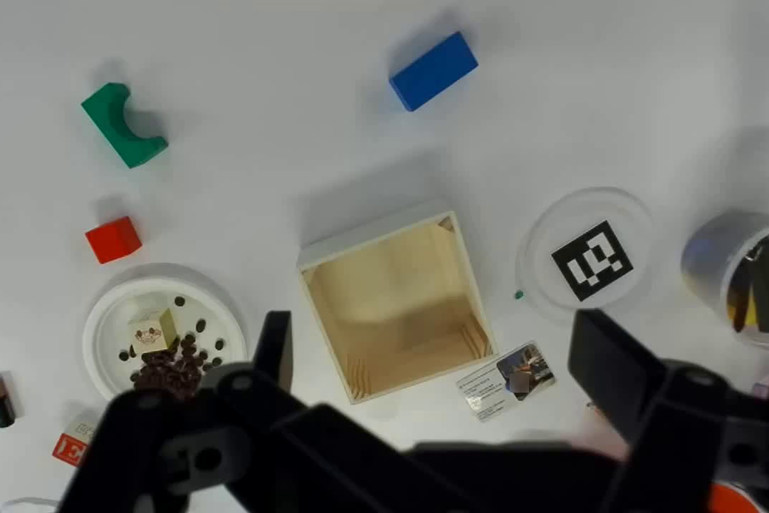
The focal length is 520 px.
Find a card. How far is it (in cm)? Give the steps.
Location: (518, 376)
Endpoints: (468, 403), (546, 361)
Size in the image = √((546 − 468)² + (403 − 361)²) = 89 px
Physical size ≈ 8.4 cm
Depth = focal length × physical size ÷ size in the image = 520 × 8.4 ÷ 89 = 49.1 cm
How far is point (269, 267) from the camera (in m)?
0.476
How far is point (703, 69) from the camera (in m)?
0.425
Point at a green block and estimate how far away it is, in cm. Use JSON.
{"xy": [102, 105], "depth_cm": 40.8}
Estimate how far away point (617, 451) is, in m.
0.526
